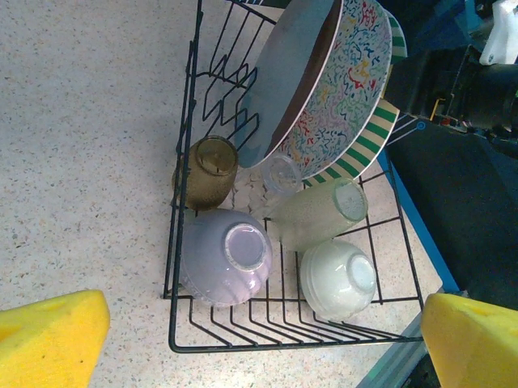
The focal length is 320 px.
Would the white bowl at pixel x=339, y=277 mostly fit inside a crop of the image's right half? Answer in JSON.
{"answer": "yes"}

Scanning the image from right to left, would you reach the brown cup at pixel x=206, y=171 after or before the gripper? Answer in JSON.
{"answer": "after"}

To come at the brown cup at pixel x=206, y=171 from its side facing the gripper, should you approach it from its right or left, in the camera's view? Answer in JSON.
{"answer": "right"}

